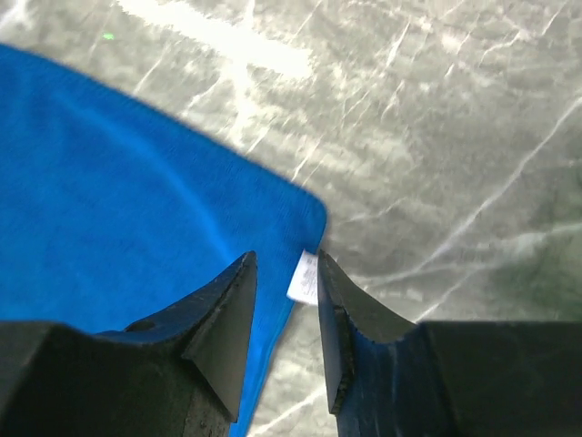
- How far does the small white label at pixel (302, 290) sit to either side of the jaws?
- 0.7 cm right
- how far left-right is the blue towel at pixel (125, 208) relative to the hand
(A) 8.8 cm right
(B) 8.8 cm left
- B
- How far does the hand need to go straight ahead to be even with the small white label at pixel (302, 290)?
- 0.6 cm
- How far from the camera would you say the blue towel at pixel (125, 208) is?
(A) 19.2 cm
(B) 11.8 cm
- A
